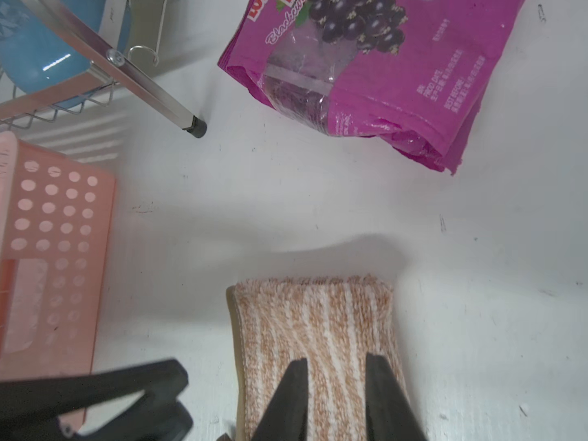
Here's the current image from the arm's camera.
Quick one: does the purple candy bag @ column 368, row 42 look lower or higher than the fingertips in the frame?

higher

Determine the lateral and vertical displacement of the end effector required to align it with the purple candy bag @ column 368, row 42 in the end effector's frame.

right by 2.6 cm, up by 9.7 cm

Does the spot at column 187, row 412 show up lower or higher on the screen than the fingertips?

lower

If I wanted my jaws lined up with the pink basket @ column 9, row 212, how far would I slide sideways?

left by 22.9 cm

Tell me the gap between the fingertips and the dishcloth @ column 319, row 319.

9.7 cm

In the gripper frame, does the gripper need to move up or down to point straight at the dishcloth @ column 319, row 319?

down

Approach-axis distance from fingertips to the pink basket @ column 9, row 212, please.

11.6 cm

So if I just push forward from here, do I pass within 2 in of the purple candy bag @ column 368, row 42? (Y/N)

N

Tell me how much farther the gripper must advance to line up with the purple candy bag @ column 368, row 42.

11.3 cm

